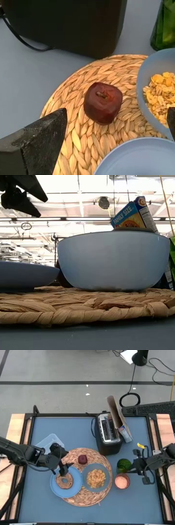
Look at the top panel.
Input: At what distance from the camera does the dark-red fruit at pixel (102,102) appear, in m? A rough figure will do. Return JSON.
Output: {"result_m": 0.22}
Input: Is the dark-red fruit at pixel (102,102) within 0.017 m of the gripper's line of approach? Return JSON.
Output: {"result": false}
